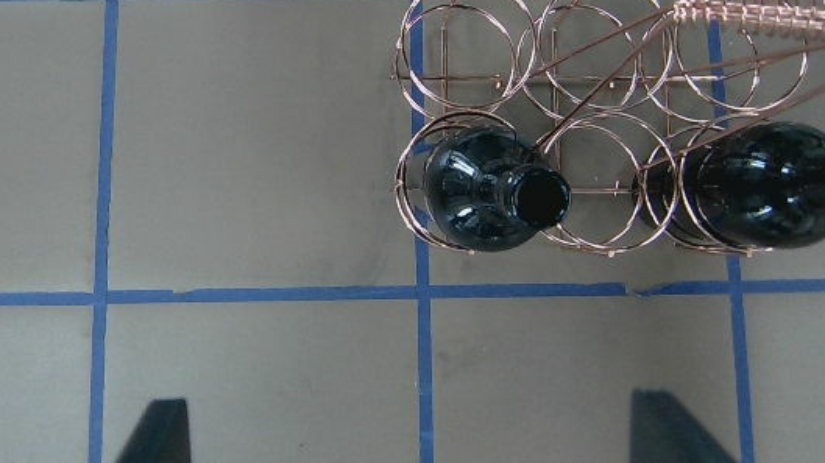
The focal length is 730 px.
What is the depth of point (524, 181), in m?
0.307
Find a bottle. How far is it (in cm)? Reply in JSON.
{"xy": [506, 170], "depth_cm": 33.2}
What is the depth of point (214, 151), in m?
0.564
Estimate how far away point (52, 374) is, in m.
0.542
